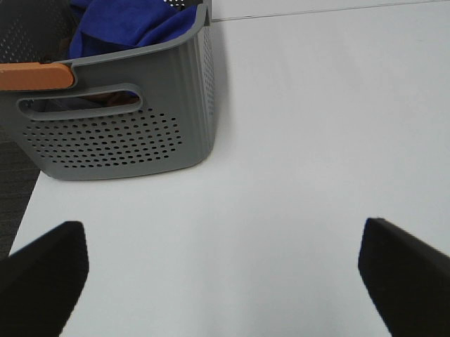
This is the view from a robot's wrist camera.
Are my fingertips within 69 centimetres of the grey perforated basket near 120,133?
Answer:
yes
